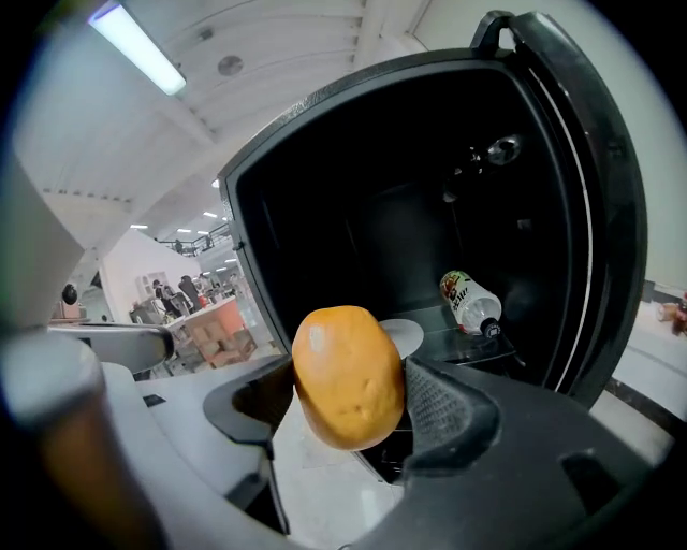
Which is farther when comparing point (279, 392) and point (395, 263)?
point (395, 263)

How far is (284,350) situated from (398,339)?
0.234 metres

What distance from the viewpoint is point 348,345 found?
91mm

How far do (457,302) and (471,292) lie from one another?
31 millimetres

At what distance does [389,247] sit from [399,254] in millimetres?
33

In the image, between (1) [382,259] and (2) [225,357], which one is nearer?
(1) [382,259]

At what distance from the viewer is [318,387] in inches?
3.33

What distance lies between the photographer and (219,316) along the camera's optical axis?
5.218 ft

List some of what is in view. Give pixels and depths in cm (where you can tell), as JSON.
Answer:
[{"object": "white plate", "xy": [395, 335]}, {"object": "orange fruit", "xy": [335, 376], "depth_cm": 8.4}, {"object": "bottle", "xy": [470, 301], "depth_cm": 23.3}, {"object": "small black fridge", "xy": [354, 194]}, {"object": "fridge door", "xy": [586, 204]}]

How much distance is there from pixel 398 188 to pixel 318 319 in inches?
15.14

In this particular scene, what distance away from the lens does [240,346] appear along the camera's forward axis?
5.989 ft

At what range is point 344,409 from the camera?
7.8 cm

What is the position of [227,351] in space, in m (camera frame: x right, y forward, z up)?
(-1.700, 1.880, -1.076)

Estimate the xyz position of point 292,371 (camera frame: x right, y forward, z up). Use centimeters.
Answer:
(-3.6, 9.5, -6.3)

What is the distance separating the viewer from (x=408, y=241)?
0.396 metres

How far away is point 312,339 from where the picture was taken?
0.309ft

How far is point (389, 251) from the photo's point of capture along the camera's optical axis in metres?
0.423

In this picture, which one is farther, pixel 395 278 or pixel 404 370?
pixel 395 278
